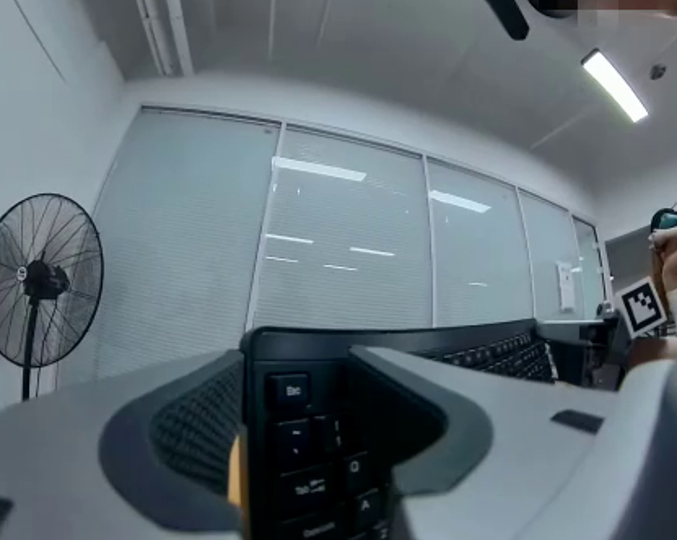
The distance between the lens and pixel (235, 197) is 77 centimeters.
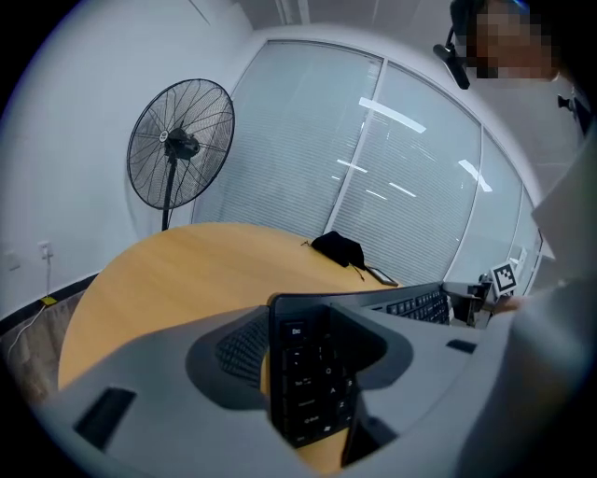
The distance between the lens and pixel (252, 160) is 83 centimeters.
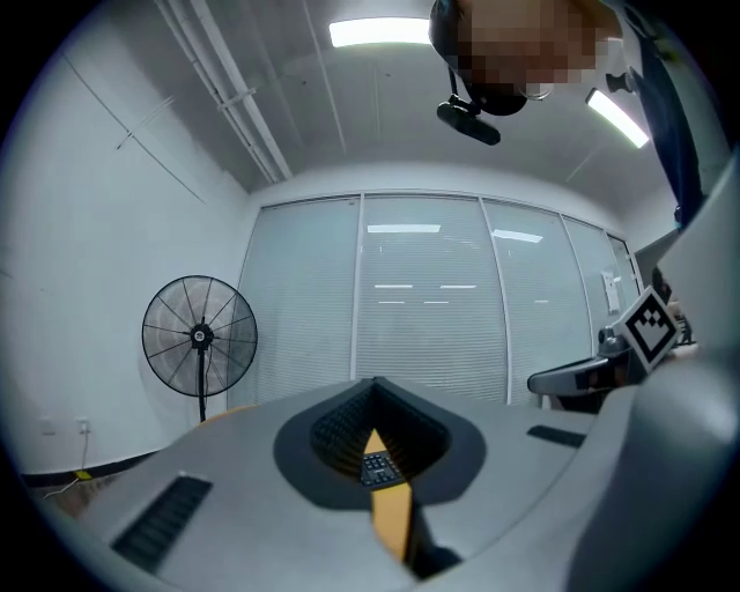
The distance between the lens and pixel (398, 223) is 128 centimeters.
